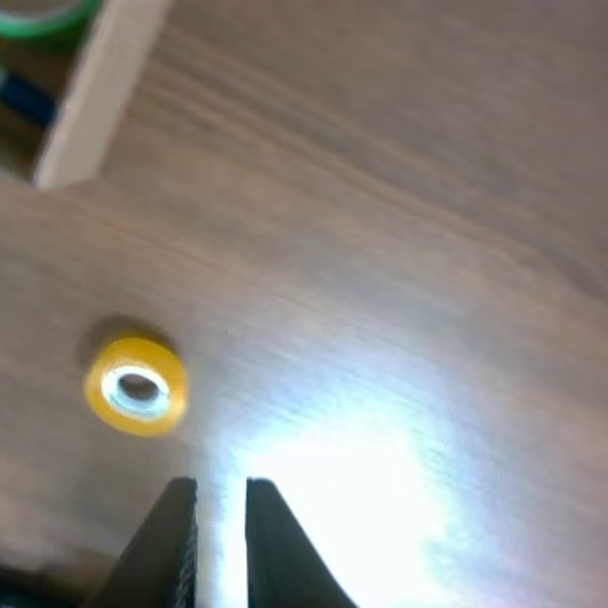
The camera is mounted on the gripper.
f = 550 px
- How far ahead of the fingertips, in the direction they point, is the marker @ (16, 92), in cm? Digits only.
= 22.7
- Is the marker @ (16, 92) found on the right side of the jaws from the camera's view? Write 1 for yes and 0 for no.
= 0
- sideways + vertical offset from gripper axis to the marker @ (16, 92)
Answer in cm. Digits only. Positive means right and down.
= -10.8, -5.3
